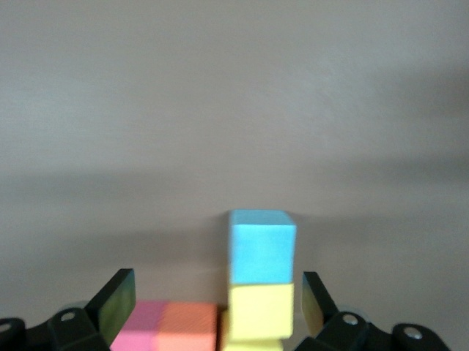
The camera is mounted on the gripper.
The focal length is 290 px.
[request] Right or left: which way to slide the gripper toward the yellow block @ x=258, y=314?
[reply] right
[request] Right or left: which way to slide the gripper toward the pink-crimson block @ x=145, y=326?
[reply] left
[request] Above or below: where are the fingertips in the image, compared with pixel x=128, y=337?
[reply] above
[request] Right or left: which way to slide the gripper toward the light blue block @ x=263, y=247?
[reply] right
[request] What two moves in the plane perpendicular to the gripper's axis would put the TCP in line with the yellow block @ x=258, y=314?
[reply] right: 32 mm and down: 85 mm
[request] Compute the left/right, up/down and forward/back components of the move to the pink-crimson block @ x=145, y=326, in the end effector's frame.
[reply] left: 86 mm, down: 105 mm and forward: 124 mm
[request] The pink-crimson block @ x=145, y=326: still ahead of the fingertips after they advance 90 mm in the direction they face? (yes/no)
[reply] yes
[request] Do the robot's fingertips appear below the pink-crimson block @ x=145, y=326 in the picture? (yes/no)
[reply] no
